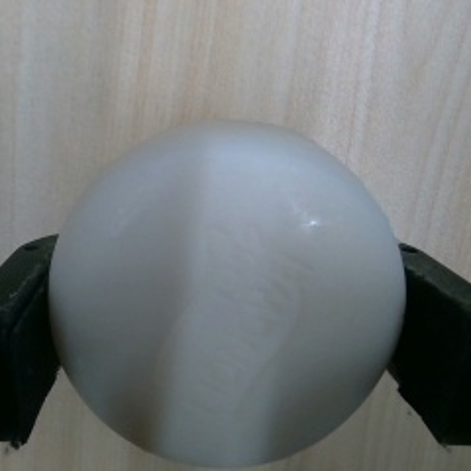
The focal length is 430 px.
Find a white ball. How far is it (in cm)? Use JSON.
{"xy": [226, 277], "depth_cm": 6.8}
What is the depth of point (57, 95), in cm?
13.0
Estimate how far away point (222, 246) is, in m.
0.067
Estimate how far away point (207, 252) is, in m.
0.068
